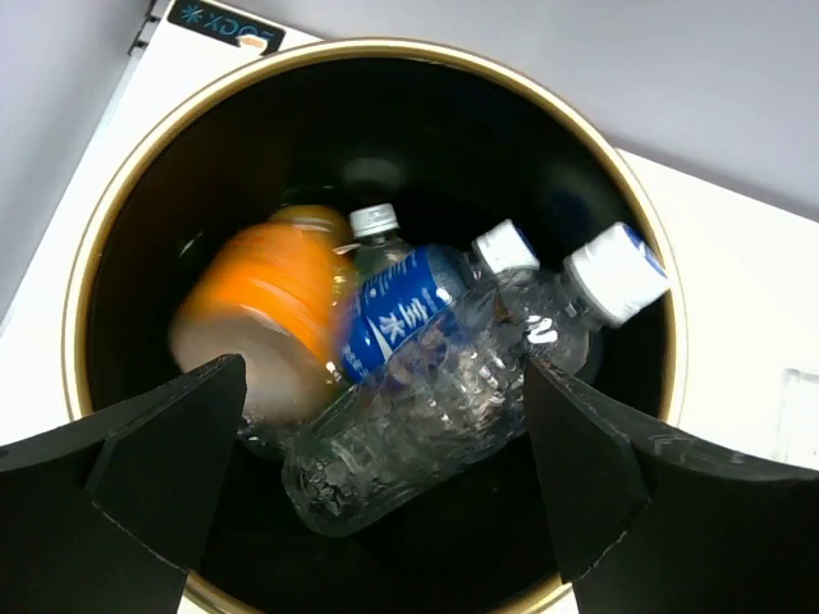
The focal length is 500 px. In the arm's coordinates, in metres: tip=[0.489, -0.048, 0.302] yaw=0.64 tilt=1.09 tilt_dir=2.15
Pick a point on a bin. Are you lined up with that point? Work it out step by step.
Bin: pixel (437, 131)
Where the gripper would land if it went straight down: (371, 382)
Gap right in the image ≈ 0.030 m
Gap up in the image ≈ 0.119 m
Image right, in the arm's axes = (cos(yaw), sin(yaw)) = (cos(0.64), sin(0.64)) = (0.802, 0.597)
Image up, in the arm's axes = (-sin(yaw), cos(yaw)) = (-0.597, 0.802)
Move = gap right · image right + gap up · image up = 0.030 · (0.802, 0.597) + 0.119 · (-0.597, 0.802) = (-0.047, 0.113) m
New position = tip + move = (0.489, -0.048) + (-0.047, 0.113) = (0.442, 0.065) m
Distance to move = √((-0.047)² + 0.113²) = 0.122 m
Lined up (within 0.02 m)? 0.122 ≥ 0.02, so no
